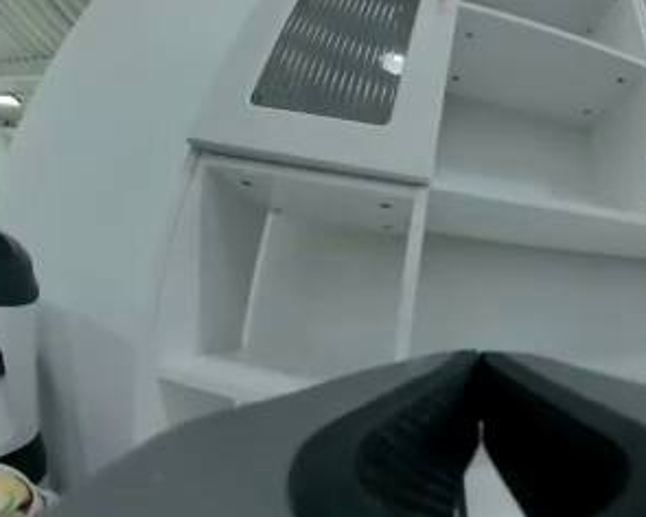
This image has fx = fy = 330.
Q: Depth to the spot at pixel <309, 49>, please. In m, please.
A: 0.443
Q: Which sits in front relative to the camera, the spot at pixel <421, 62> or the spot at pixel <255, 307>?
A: spot at pixel <421, 62>
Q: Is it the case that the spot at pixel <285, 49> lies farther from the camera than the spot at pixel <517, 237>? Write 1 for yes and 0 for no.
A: 0
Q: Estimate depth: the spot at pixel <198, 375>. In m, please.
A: 0.418
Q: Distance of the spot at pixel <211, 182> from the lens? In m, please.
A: 0.466
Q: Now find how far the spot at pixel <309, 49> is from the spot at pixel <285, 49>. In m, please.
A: 0.035
